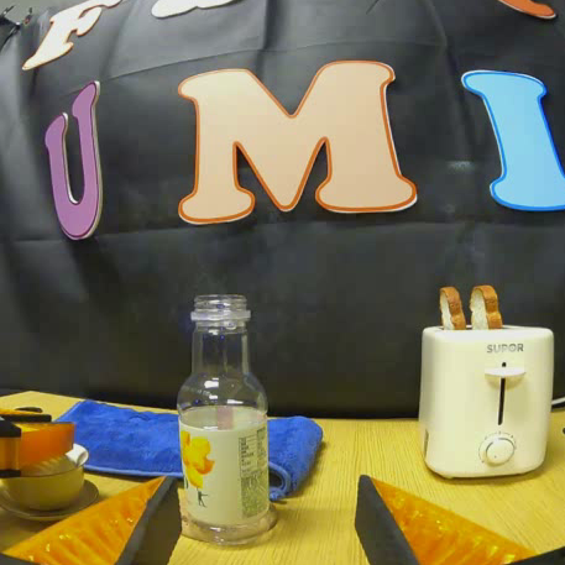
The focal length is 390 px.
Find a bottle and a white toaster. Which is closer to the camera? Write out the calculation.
Bottle: at (224, 427), depth: about 24.0 cm
White toaster: at (487, 402), depth: about 31.6 cm
Depths: 24.0 < 31.6
Closer to the camera: bottle
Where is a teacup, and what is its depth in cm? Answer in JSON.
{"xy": [45, 485], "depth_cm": 23.6}
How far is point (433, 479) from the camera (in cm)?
35.7
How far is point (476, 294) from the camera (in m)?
0.428
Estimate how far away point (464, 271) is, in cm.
52.6
